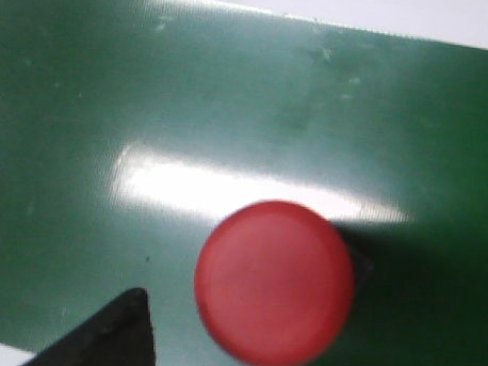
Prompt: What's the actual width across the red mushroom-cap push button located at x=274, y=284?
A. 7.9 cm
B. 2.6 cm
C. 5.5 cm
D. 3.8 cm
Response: D

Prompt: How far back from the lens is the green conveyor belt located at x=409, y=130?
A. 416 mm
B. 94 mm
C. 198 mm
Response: C

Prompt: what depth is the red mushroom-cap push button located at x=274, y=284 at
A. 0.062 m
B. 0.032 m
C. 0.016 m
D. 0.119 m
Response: D

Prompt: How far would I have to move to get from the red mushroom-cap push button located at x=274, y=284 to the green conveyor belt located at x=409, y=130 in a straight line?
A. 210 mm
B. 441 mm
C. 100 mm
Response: C

